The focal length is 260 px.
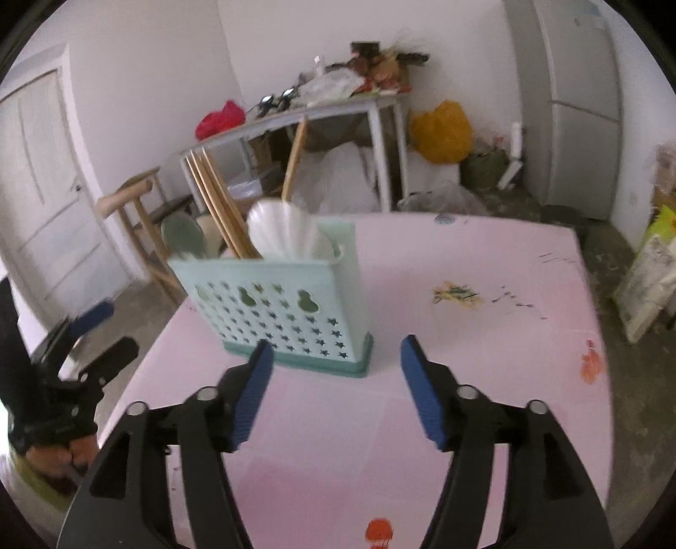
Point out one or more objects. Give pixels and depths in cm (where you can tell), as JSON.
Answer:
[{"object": "mint-green utensil caddy", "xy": [279, 313], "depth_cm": 21.8}, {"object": "yellow sack", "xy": [444, 131], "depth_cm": 129.0}, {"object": "grey-green spoon", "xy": [184, 237], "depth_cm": 23.8}, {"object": "door", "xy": [38, 190]}, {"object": "white shell-shaped spoon", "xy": [283, 232], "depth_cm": 17.1}, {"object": "pink table", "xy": [465, 296], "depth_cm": 29.9}]

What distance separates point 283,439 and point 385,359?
0.429ft

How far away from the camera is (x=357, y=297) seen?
222mm

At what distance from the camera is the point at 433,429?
0.228ft

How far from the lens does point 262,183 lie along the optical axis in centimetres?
131.4

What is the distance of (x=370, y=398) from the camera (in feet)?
0.740

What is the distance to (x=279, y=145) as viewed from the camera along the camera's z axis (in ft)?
5.941

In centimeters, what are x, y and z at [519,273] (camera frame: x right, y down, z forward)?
(26.4, -0.8, 30.4)

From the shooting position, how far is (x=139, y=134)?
1.220m

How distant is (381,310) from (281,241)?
0.179 m

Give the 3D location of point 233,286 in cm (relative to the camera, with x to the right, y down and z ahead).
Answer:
(-8.7, 0.6, 21.2)

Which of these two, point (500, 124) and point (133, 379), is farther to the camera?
point (500, 124)

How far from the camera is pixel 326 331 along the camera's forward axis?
21.6 centimetres

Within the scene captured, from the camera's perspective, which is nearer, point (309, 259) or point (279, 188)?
point (309, 259)

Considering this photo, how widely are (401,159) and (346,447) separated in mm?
1388

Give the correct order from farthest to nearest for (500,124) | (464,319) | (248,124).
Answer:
(500,124) > (248,124) > (464,319)

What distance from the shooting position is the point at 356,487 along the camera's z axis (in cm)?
16.1

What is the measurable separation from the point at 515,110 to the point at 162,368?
7.508 ft
